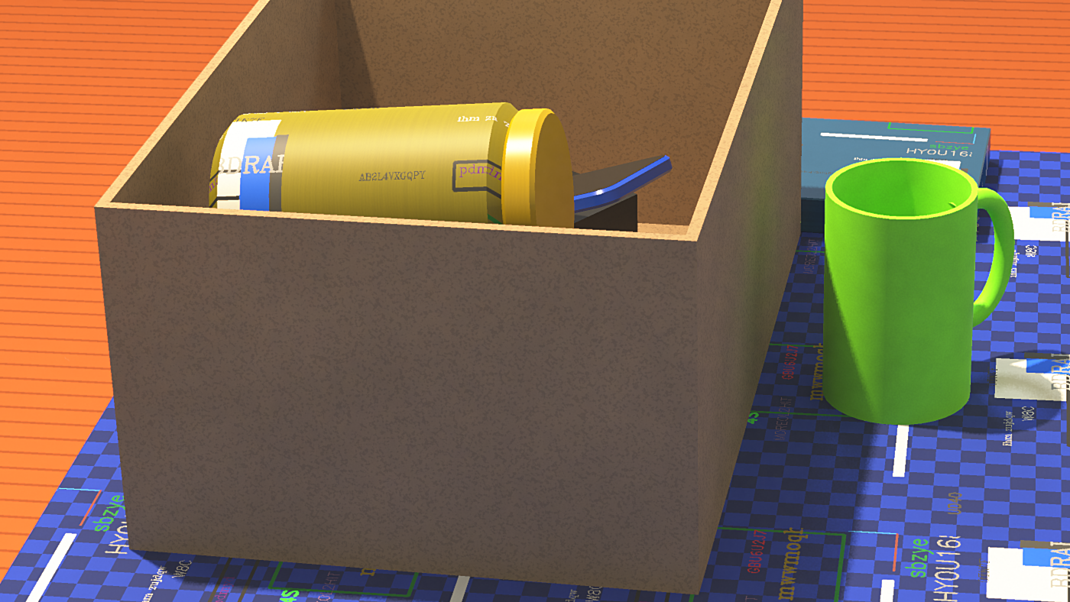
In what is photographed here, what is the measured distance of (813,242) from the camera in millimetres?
1621

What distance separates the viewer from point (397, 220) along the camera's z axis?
125.1cm

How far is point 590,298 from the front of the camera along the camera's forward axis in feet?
4.087

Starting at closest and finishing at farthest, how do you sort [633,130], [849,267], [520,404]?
1. [520,404]
2. [849,267]
3. [633,130]

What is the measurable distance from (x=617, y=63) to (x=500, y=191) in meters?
0.340

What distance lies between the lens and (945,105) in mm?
3602

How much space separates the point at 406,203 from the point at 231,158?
8.4 cm

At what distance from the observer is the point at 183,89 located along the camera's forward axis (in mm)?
3718

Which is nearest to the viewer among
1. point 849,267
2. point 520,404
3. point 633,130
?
point 520,404

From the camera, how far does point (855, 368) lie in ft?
4.687

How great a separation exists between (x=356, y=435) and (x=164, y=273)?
0.109m

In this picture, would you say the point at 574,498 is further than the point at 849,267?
No

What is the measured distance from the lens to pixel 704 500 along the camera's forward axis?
1.298 meters

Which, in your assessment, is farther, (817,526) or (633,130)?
(633,130)

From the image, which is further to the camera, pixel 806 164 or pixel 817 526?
pixel 806 164

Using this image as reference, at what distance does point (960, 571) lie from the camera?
131.0cm

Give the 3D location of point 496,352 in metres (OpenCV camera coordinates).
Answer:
(-0.016, 0.022, 1.266)

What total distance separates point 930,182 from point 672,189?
21.8cm

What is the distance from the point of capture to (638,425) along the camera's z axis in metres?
1.268

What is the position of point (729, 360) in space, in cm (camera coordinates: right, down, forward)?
(8.9, 2.7, 135.6)

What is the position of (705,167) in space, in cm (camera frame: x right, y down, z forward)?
(9.3, -7.3, 162.1)

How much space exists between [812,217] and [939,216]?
243 millimetres

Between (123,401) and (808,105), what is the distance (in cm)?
237.2
